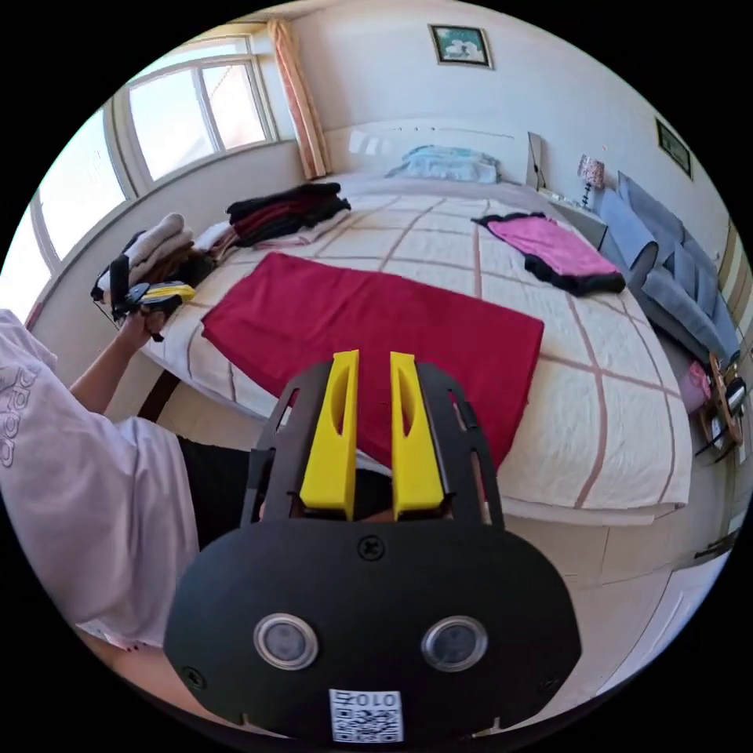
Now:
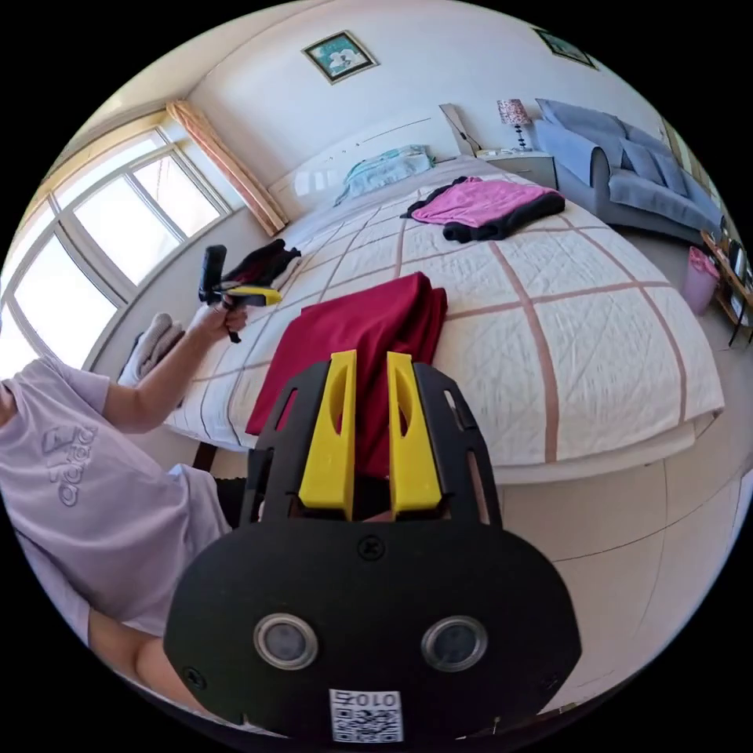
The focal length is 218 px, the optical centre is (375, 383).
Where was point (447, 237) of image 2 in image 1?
[527, 267]
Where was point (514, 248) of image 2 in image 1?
[586, 311]
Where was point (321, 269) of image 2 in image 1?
[377, 234]
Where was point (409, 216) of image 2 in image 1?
[484, 224]
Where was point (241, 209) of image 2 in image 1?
[289, 140]
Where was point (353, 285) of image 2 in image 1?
[424, 269]
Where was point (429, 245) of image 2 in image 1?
[508, 266]
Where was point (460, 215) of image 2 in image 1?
[544, 252]
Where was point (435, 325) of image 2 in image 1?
[534, 360]
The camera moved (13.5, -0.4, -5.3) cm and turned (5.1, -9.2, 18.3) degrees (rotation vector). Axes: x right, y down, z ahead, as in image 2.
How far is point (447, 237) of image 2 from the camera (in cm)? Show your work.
Same point in image 1: (527, 267)
Lens distortion: too large to triangulate
Depth by eye ≈ 37.9 cm
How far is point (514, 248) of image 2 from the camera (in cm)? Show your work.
Same point in image 1: (586, 311)
Lens distortion: too large to triangulate
Depth by eye ≈ 27.8 cm
